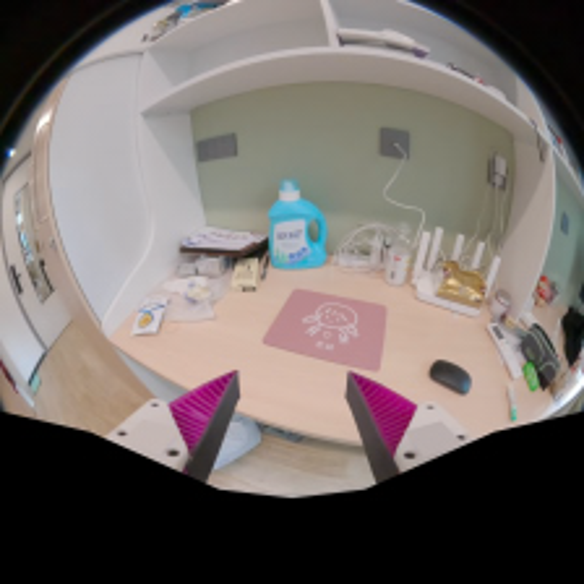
**For the spot at pixel (408,178) and the spot at pixel (155,241), whose distance to the camera is larger?**
spot at pixel (155,241)

**Work out which of the spot at pixel (155,348) and the spot at pixel (173,282) is closer to the camera.**
spot at pixel (155,348)

**For my depth test, please say which of the spot at pixel (123,178) and the spot at pixel (220,204) is the farther object.**
spot at pixel (220,204)

